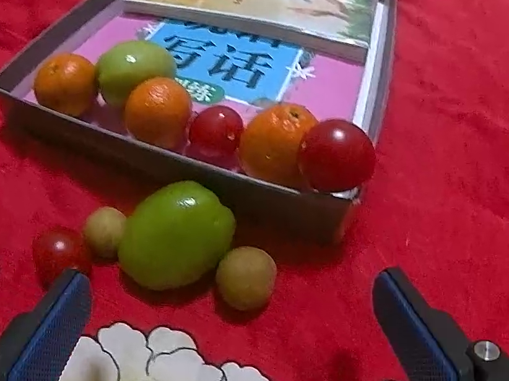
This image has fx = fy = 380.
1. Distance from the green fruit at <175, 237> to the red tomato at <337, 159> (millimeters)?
71 mm.
